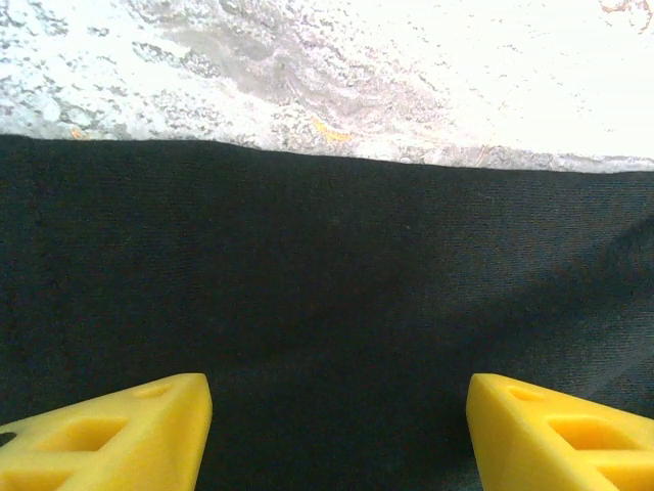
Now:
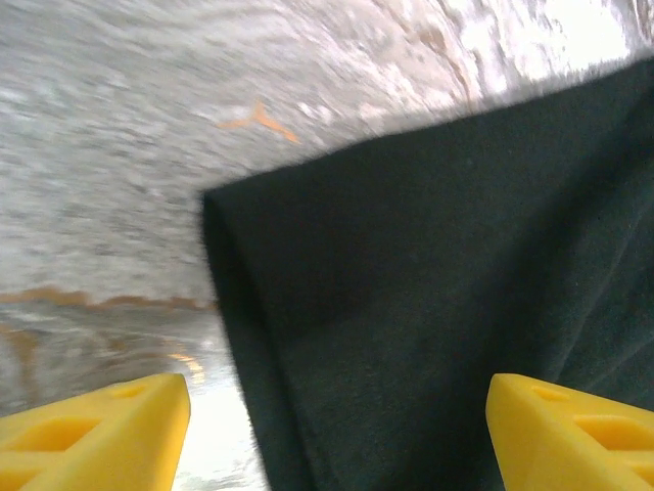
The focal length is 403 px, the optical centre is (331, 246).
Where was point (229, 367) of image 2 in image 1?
hidden
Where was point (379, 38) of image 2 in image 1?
out of view
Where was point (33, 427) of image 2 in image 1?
on the gripper
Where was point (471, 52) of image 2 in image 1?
out of view
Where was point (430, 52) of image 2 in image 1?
out of view
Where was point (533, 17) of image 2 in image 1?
out of view
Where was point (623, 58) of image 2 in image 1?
out of view
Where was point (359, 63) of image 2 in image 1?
out of view
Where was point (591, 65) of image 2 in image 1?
out of view
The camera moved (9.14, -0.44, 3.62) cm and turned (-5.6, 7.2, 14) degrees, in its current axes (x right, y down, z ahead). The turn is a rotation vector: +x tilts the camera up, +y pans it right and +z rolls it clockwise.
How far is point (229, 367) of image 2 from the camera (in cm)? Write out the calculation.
Same point in image 1: hidden, so can't triangulate
Depth by eye ≈ 11.0 cm
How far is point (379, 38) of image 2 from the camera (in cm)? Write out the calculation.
Same point in image 1: out of view, so can't triangulate
Depth by eye ≈ 11.7 cm
